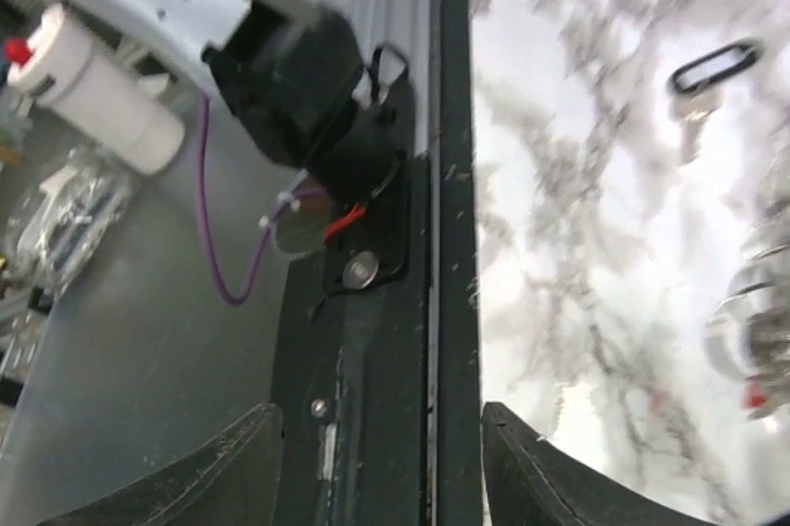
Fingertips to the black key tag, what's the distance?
~31.6 centimeters
